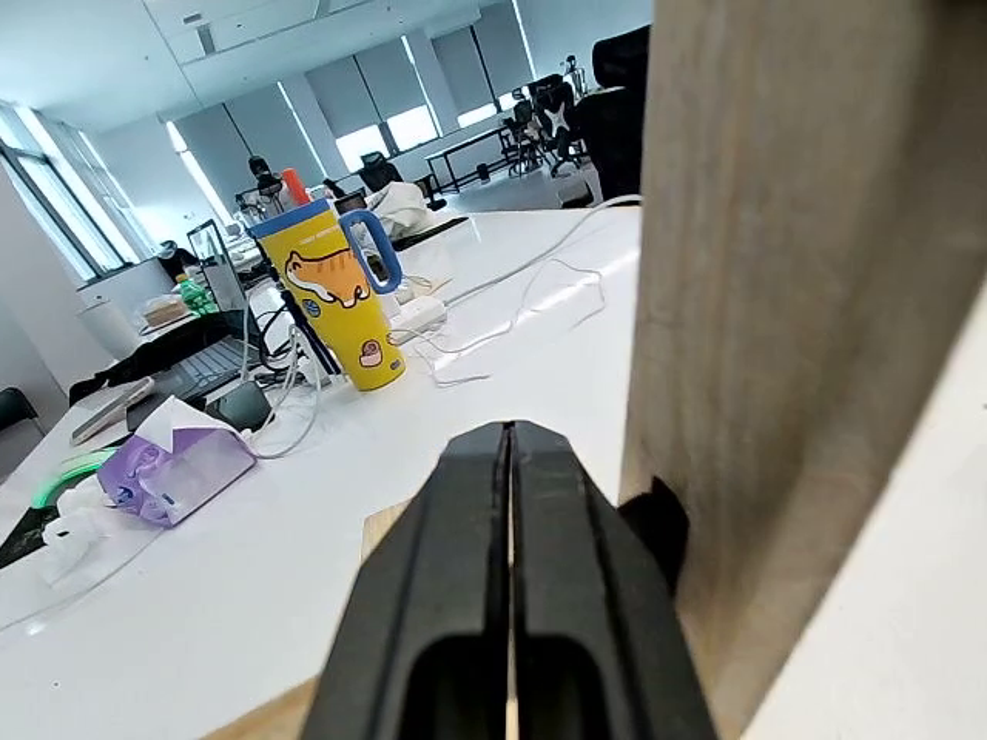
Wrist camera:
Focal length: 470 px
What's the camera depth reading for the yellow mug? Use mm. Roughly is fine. 498 mm.
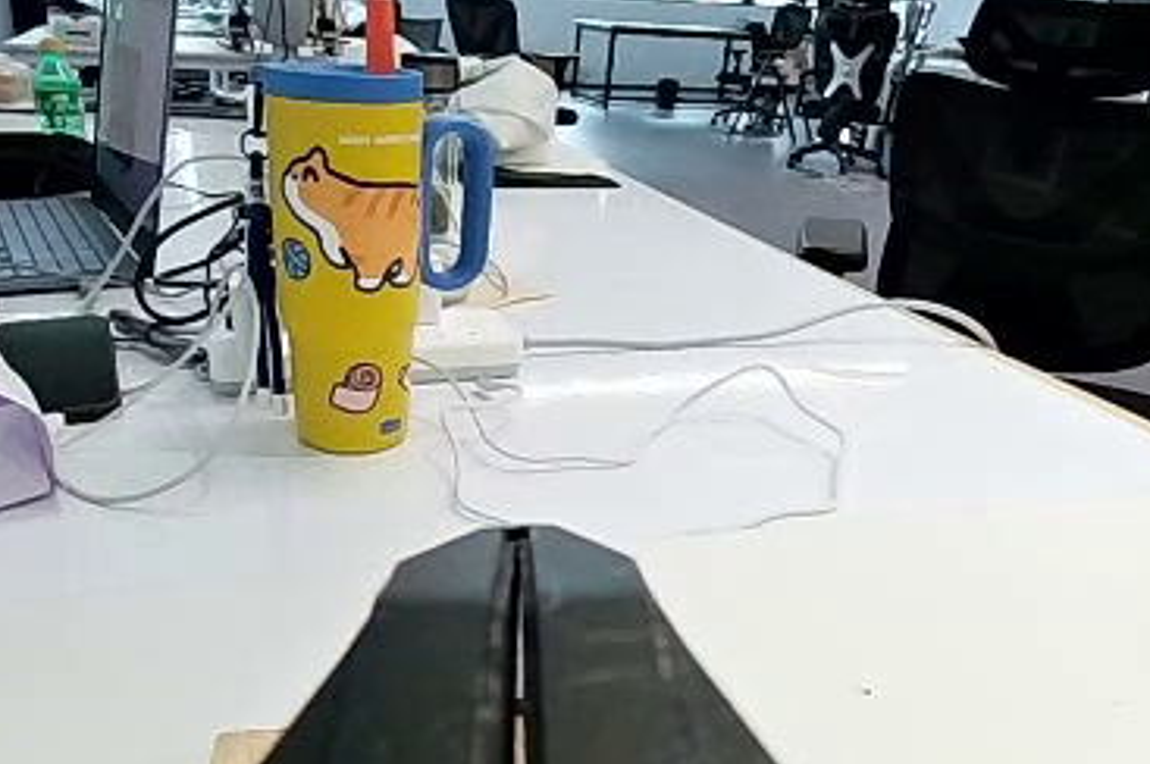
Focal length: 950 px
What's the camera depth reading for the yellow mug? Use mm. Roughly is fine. 479 mm.
